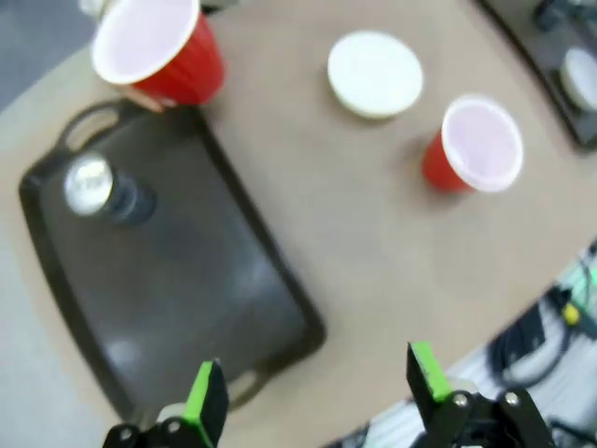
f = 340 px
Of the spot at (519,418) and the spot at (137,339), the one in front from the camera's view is the spot at (519,418).
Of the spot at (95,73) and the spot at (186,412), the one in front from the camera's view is the spot at (186,412).
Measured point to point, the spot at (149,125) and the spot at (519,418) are 42.8 cm apart.
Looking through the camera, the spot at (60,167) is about 36.1 cm away.
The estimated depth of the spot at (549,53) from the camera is 38.1 cm.
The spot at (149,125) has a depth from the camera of 37.6 cm.
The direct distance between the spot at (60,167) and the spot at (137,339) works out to 24.0 cm.
